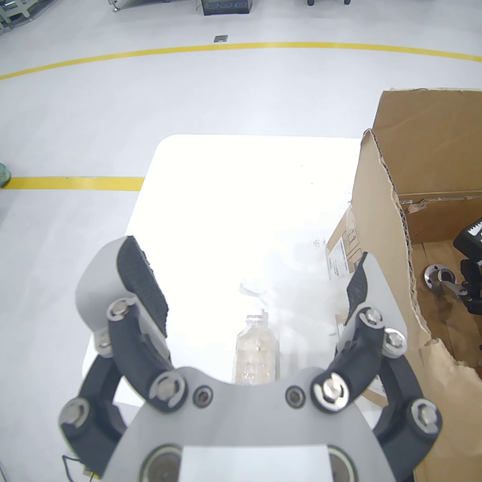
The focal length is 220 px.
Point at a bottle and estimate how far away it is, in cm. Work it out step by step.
Pixel: (254, 351)
Opposite edges: (235, 347), (278, 347)
Size in the image = 278 − 235 = 43 px
Actual size ≈ 6.8 cm
Depth = focal length × actual size / size in the image = 220 × 6.8 / 43 = 34.8 cm
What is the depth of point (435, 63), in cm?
160.3
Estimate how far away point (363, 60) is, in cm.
163.0
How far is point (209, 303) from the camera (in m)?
0.391
